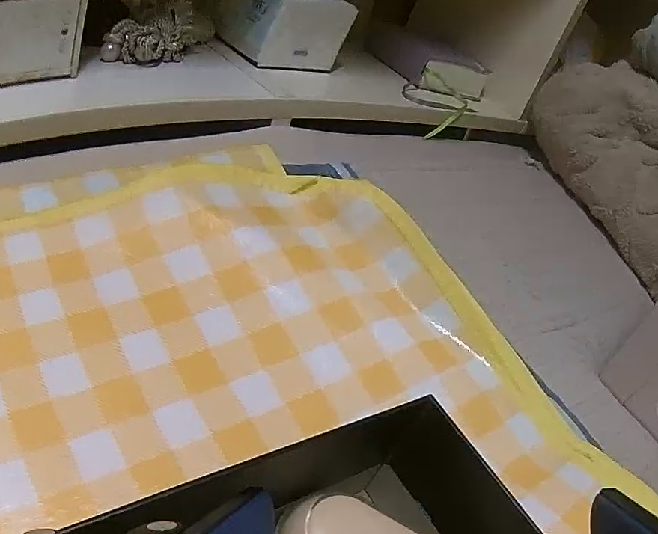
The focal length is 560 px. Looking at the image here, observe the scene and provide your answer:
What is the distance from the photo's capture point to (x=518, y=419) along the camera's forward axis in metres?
0.273

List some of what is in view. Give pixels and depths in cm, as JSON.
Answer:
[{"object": "black open box", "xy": [358, 440], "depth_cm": 18.4}, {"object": "book", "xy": [451, 78], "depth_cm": 61.1}]

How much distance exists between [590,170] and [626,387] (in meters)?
0.276

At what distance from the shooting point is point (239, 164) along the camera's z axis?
0.351 m

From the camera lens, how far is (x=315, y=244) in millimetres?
316

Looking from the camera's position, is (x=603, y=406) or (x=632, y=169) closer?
(x=603, y=406)

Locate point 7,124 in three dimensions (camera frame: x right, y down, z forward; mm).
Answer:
(-220, -104, 327)

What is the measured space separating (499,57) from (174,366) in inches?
22.88

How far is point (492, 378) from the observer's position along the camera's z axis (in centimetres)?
28.6

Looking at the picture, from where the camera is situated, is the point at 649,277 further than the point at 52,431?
Yes

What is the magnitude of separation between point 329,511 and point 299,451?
0.090ft

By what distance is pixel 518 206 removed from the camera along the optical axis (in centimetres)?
52.6

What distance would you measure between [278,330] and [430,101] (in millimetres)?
391

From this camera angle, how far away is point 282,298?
0.280 meters

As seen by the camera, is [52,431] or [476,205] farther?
[476,205]

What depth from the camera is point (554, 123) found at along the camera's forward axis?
0.593 meters

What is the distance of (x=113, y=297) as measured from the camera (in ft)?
0.824

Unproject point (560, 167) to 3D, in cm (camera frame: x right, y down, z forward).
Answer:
(25.8, -12.1, 59.6)
